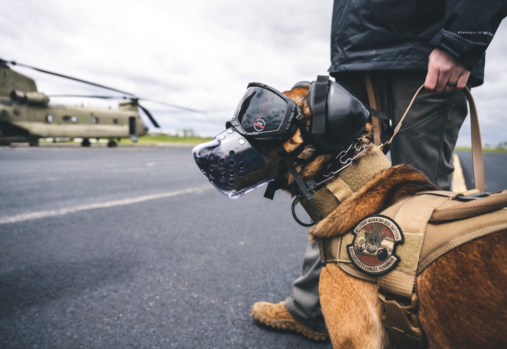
| nearer of the sleeve cuff and the tan boot | the sleeve cuff |
| Euclidean distance the tan boot @ (x=283, y=319) to the sleeve cuff @ (x=460, y=47) | 870 millimeters |
| depth to the spot at pixel (x=347, y=172) | 745 millimeters |
